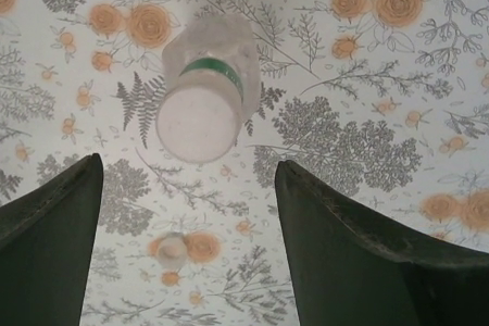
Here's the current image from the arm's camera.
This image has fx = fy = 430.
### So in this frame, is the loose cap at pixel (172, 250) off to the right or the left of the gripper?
left

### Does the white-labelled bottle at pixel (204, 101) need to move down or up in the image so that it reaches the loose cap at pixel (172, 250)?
down

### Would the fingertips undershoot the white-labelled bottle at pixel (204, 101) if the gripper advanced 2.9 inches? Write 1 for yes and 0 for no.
0

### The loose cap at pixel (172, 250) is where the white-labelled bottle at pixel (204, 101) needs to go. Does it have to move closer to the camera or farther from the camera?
farther

